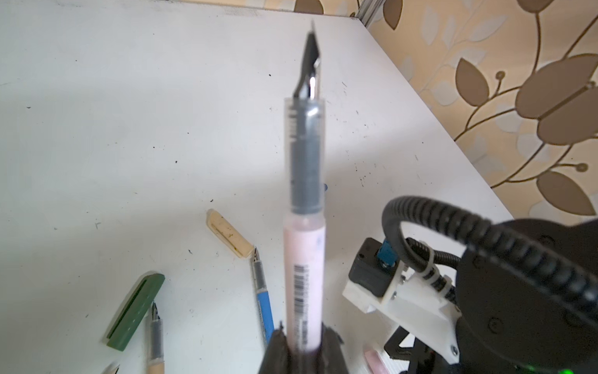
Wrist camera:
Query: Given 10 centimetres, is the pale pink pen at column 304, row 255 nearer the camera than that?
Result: yep
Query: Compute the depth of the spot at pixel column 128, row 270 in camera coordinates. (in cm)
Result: 23.1 centimetres
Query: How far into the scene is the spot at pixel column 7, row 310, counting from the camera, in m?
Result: 0.190 metres
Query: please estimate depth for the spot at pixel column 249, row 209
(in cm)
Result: 30.6 centimetres
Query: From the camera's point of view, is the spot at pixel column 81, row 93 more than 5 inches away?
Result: yep
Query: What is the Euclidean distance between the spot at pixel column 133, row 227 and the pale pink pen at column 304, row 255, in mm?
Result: 243 millimetres
